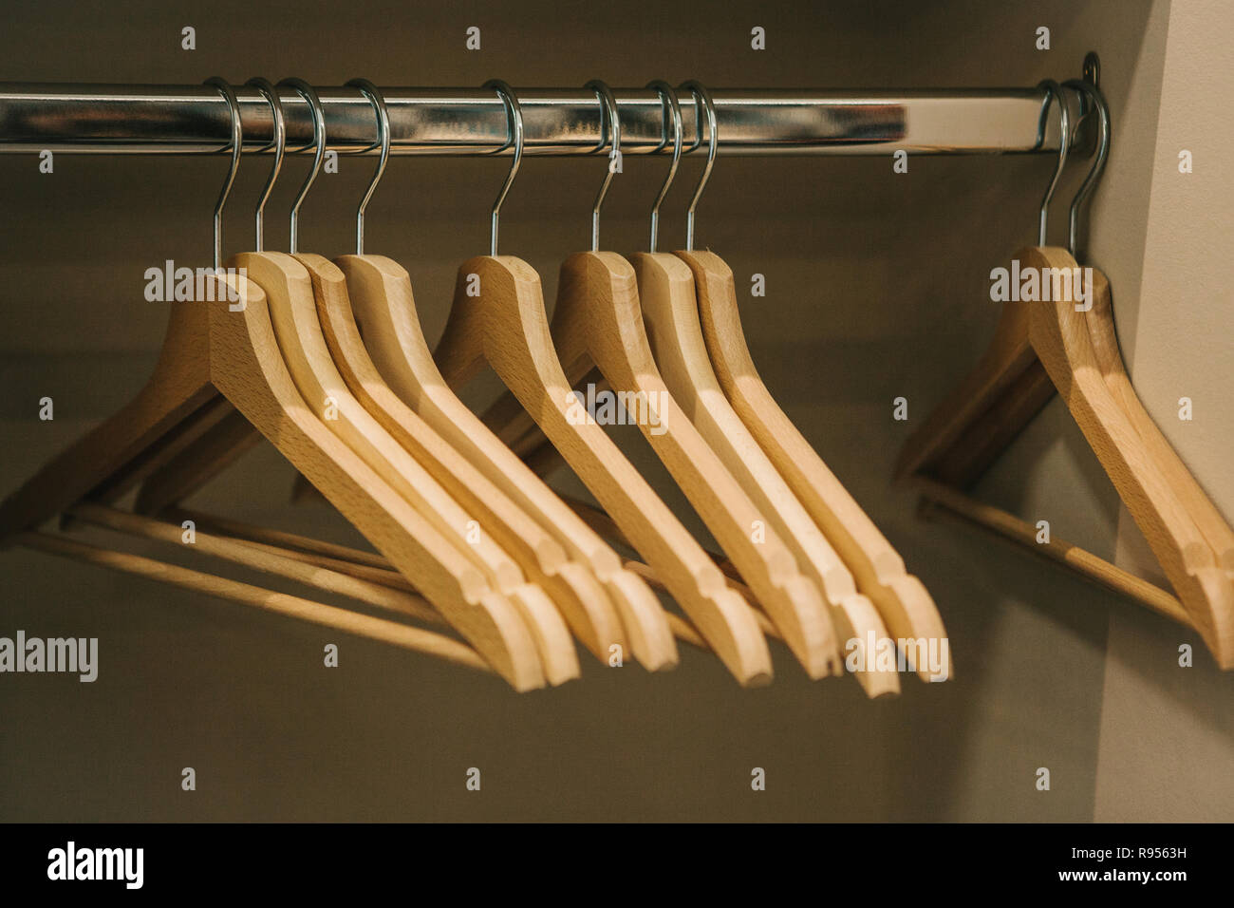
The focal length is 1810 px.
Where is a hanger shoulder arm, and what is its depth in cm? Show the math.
Position in the image: (358, 485)
Opposite edges: (210, 315), (535, 686)
Apparent span = √((535 − 210)² + (686 − 315)²) = 493 px
Real span ≈ 18.1 cm
Distance from the camera = focal length × real span ÷ apparent span = 1810 × 18.1 ÷ 493 = 66.5 cm
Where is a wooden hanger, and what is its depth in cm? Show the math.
Position in the image: (731, 428)
Opposite edges: (657, 83), (874, 695)
Apparent span = √((874 − 657)² + (695 − 83)²) = 649 px
Real span ≈ 25.5 cm
Distance from the camera = focal length × real span ÷ apparent span = 1810 × 25.5 ÷ 649 = 71.1 cm
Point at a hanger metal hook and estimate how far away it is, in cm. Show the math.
Position in the image: (234, 162)
Opposite edges: (217, 271), (230, 85)
Apparent span = √((230 − 217)² + (271 − 85)²) = 186 px
Real span ≈ 7.5 cm
Distance from the camera = focal length × real span ÷ apparent span = 1810 × 7.5 ÷ 186 = 73.0 cm
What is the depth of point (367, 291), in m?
0.724
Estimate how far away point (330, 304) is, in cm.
70.9
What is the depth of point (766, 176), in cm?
99.6
